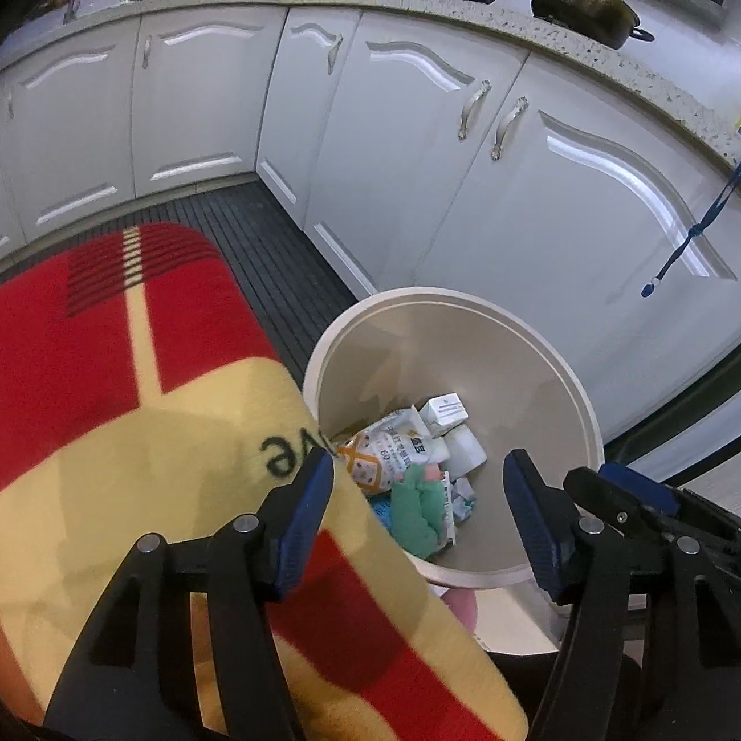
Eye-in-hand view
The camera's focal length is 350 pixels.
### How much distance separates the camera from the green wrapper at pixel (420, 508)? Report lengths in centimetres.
38.7 centimetres

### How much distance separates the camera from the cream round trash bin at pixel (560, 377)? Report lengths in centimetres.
34.0 centimetres

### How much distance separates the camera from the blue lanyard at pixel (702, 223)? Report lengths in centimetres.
24.6 centimetres

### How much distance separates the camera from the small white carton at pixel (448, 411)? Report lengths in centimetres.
41.5 centimetres

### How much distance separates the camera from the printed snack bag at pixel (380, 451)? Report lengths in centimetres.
39.0 centimetres

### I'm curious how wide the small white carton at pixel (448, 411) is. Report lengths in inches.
2.1 inches

